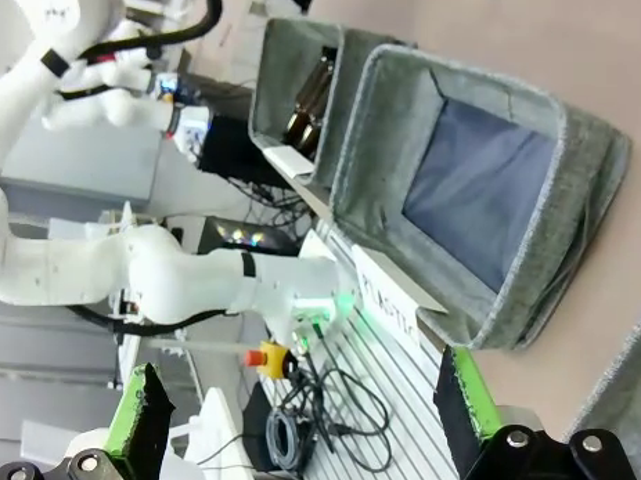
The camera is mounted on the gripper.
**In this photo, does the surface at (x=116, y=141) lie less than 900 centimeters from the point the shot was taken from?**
Yes.

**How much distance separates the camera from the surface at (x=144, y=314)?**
82.7 centimeters.

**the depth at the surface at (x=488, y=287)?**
49.2 centimeters.

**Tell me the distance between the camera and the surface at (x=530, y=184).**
46.0 centimeters.

